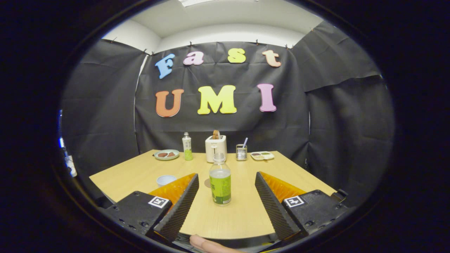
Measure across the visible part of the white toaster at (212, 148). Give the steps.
Real span ≈ 12.9 cm
Opposite edges: (205, 149), (226, 148)
Span in the image = √((226 - 205)² + (149 - 148)²) = 21 px
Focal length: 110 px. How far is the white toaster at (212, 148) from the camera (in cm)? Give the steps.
Depth = focal length × real span / span in the image = 110 × 12.9 / 21 = 67.6 cm
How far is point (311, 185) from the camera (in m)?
0.30
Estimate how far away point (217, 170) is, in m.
0.27
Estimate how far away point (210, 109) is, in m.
0.97
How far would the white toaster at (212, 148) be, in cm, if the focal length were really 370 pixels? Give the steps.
Depth = focal length × real span / span in the image = 370 × 12.9 / 21 = 227.3 cm
